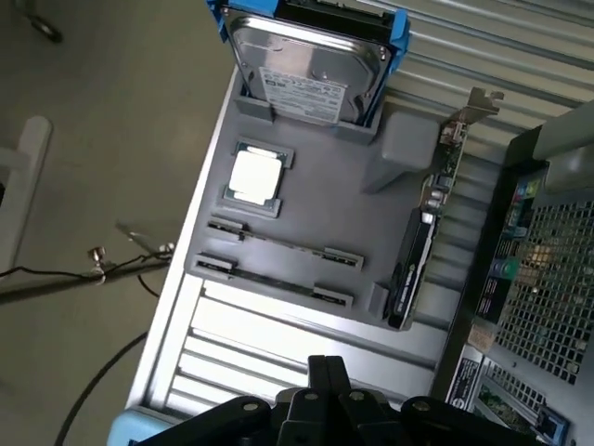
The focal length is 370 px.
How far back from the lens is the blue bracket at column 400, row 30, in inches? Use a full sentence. Looking through the camera, the blue bracket at column 400, row 30 is about 7.4 inches away.
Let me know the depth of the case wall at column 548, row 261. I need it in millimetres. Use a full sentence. The z-distance from the camera to the case wall at column 548, row 261 is 255 millimetres.
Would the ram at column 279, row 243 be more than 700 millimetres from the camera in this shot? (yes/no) No
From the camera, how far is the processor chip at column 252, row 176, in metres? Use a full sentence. From the lens, the processor chip at column 252, row 176 is about 0.334 metres away.
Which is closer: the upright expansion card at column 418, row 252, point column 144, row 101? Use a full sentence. Looking at the upright expansion card at column 418, row 252 and point column 144, row 101, the camera sits closer to the upright expansion card at column 418, row 252.
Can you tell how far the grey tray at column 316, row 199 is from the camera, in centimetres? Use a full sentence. The grey tray at column 316, row 199 appears at a camera distance of 34.4 centimetres.
